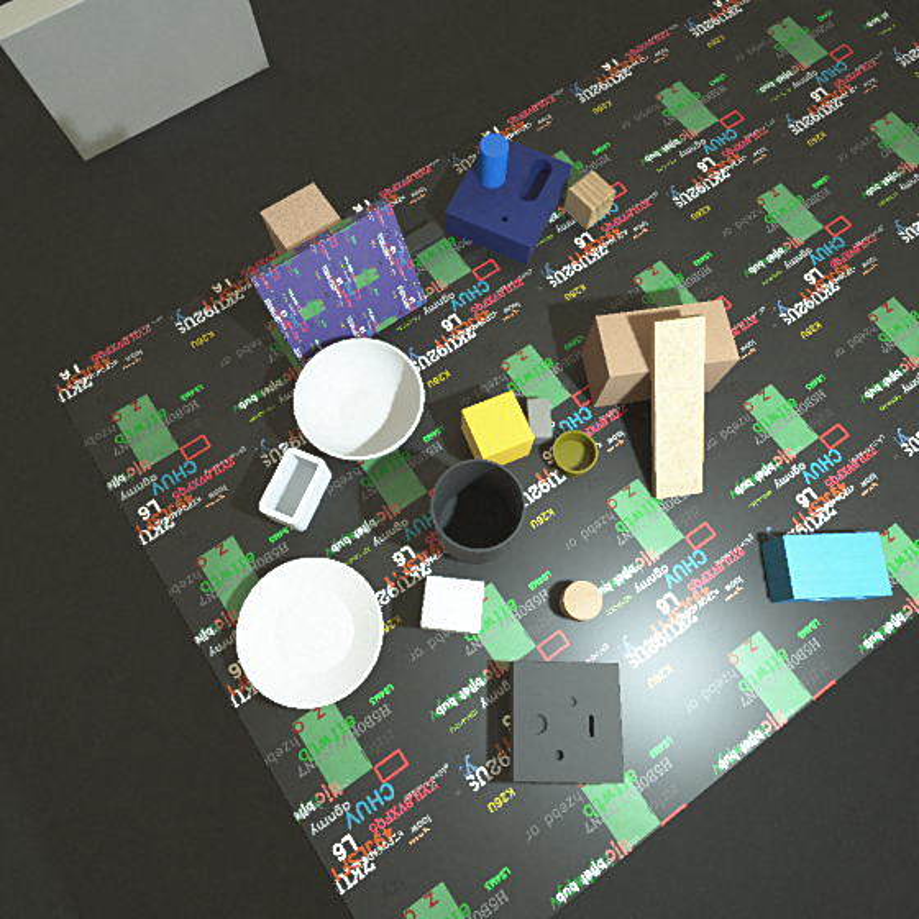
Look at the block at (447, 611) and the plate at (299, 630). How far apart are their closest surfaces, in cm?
4
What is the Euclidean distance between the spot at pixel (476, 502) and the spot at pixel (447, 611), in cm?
13
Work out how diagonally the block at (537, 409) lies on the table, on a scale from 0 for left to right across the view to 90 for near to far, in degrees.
87
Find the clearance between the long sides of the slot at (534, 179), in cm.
3
